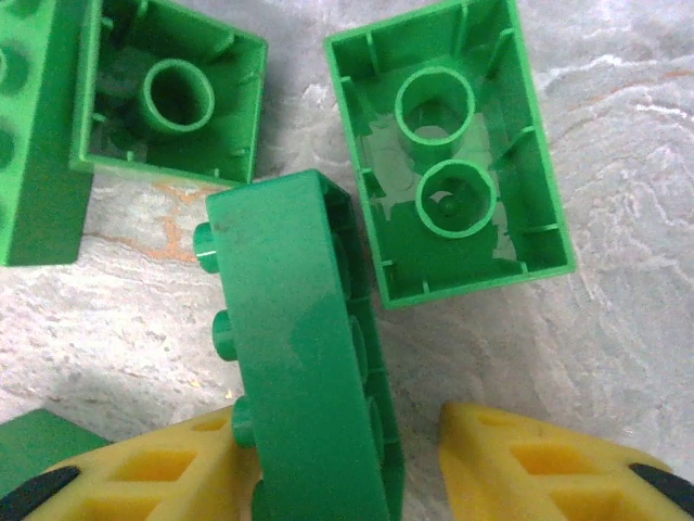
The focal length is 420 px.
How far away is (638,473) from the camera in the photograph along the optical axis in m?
0.06

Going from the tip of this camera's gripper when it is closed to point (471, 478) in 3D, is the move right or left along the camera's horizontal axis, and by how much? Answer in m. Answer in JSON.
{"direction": "right", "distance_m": 0.020}

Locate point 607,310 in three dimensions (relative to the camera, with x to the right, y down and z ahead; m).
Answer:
(0.054, 0.010, 0.087)

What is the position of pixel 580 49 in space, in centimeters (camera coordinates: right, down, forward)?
(4.8, -4.4, 8.7)

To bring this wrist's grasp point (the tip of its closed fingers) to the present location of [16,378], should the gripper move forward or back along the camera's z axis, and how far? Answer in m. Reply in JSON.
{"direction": "forward", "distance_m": 0.018}

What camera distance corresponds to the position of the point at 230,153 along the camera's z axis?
93 mm

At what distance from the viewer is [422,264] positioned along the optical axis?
9.2 centimetres

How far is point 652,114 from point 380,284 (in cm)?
6.7

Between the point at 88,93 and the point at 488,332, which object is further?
the point at 488,332

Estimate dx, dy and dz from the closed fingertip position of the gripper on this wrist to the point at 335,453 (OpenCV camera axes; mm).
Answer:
(-3, -6, -28)

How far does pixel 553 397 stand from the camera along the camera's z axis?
0.294 feet

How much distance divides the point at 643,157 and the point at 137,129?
108 millimetres

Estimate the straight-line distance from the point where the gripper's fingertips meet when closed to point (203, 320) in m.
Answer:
0.04

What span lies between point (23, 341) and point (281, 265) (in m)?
0.09

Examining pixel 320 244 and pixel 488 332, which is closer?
pixel 320 244

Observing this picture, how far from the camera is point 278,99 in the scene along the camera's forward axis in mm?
98

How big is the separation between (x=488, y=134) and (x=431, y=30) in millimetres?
24

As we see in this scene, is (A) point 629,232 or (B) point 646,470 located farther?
(A) point 629,232

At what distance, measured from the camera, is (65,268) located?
10.8 cm

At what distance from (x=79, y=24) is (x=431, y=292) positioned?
9.4 centimetres

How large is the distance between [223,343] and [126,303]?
0.164ft

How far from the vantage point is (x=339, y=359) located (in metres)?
0.06

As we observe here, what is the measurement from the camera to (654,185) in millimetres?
85

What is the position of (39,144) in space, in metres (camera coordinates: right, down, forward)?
(-0.066, -0.025, 0.089)

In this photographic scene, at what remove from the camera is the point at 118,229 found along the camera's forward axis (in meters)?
0.11
